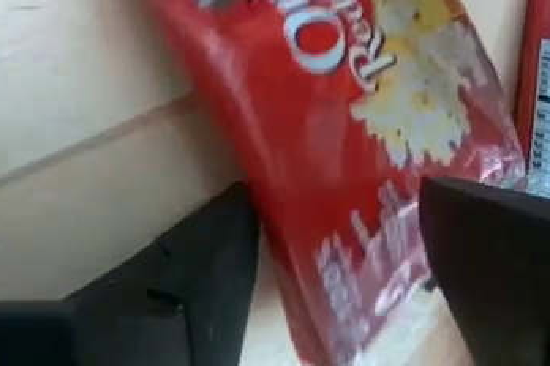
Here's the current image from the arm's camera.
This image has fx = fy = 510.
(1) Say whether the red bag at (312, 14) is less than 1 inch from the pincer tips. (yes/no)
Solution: No
